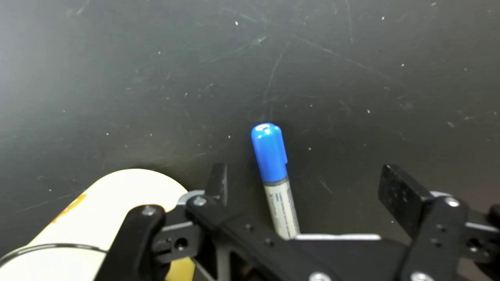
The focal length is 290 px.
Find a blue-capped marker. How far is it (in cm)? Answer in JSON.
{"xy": [266, 132], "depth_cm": 18.1}
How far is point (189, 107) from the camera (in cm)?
19.0
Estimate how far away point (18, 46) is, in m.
0.173
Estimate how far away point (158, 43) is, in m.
0.175
